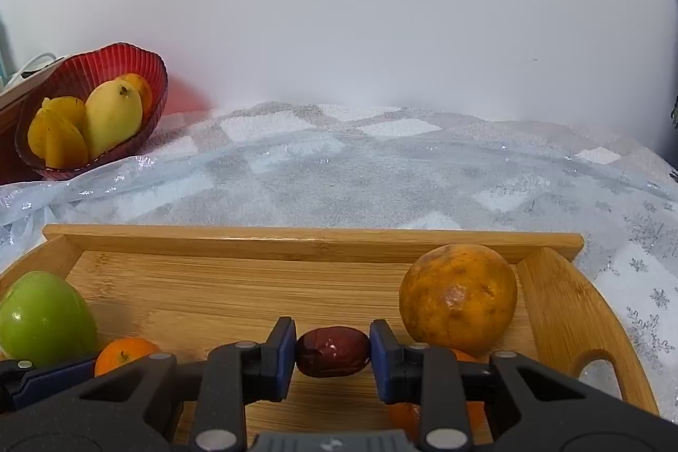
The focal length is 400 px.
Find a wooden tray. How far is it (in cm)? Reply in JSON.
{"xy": [192, 289], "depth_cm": 21.7}
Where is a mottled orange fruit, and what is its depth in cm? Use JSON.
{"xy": [459, 291], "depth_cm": 14.6}
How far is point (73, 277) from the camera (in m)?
0.231
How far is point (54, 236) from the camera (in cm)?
24.5
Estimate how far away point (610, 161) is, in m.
0.349
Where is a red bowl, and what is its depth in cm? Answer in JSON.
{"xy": [79, 73], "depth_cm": 44.0}
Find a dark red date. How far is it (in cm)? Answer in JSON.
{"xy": [330, 351], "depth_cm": 12.3}
